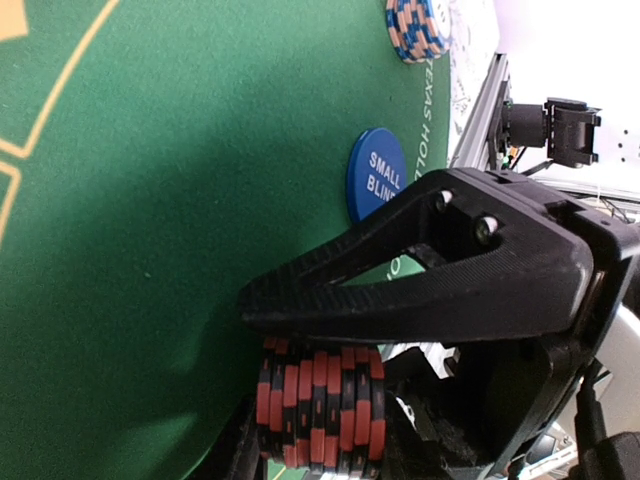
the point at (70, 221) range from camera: 0.055m
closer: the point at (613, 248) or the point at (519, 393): the point at (613, 248)
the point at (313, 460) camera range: 0.069m
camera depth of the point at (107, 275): 0.063m
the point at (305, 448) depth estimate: 0.067m
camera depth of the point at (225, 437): 0.066m
